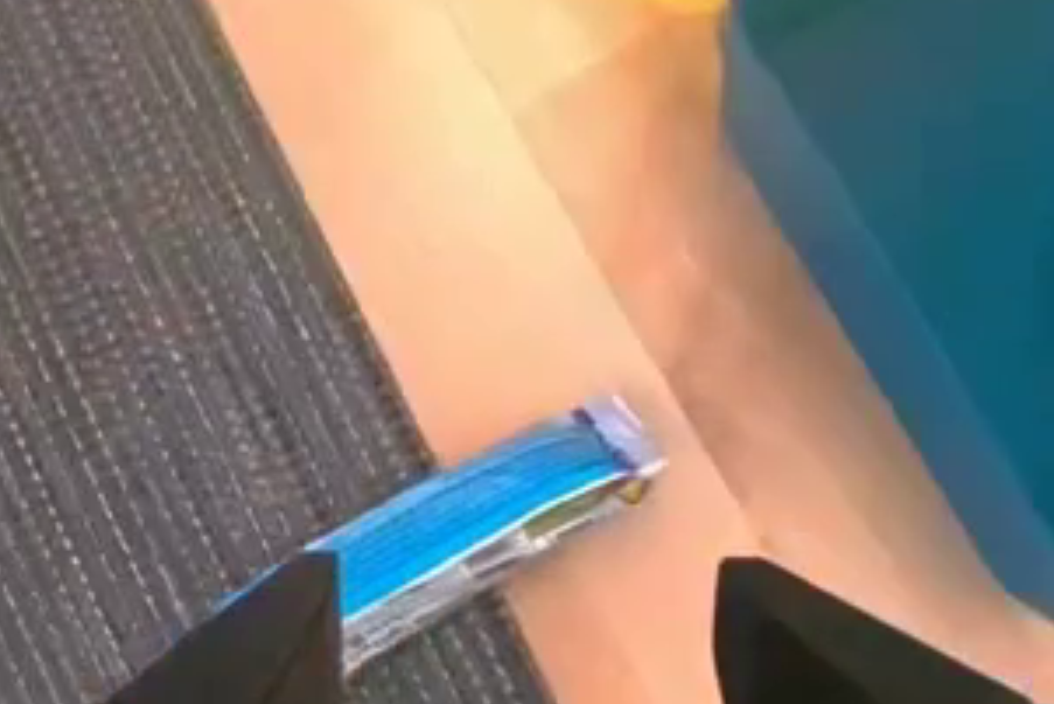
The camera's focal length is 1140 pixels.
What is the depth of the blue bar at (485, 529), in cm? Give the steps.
Actual size ≈ 2.9 cm
Edges: (449, 468), (510, 570)
Apparent size = sqrt((510 - 449)^2 + (570 - 468)^2) = 119 px
Distance from the camera = focal length * actual size / apparent size = 1140 * 2.9 / 119 = 27.8 cm
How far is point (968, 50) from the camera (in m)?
0.301
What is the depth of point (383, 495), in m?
0.303
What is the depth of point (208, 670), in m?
0.076
